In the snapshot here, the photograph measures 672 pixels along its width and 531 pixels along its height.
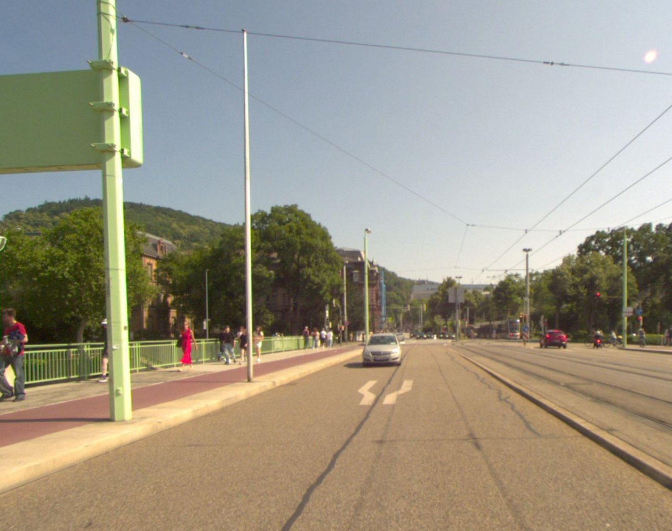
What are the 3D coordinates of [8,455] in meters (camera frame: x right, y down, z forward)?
(-4.07, 2.44, 6.49)

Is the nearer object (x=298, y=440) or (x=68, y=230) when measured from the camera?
(x=298, y=440)

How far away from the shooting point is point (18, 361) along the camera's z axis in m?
10.4

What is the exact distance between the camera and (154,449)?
7.38 m

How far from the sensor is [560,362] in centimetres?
1980

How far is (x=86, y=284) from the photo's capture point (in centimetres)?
5371

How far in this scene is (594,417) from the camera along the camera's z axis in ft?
25.0

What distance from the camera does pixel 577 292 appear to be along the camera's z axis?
65252 millimetres

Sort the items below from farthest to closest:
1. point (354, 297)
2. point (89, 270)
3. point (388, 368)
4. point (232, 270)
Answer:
1. point (354, 297)
2. point (232, 270)
3. point (89, 270)
4. point (388, 368)

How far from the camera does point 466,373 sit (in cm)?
1676

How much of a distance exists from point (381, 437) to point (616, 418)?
13.4 ft

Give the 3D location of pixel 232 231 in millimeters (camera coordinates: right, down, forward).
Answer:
(-13264, -4153, 70231)

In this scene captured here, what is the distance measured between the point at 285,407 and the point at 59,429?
4.41 metres

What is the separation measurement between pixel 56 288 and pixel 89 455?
2097 inches

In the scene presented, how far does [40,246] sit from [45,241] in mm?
651

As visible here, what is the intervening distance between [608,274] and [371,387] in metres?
67.6

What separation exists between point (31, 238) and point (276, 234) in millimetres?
30307

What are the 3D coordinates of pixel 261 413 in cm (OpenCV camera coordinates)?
(-150, 317, 1025)

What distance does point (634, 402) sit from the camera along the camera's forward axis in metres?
8.92

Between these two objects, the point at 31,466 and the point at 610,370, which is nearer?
the point at 31,466

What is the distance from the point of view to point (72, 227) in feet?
184

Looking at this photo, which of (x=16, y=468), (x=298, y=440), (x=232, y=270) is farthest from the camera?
(x=232, y=270)

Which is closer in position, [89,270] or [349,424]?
[349,424]
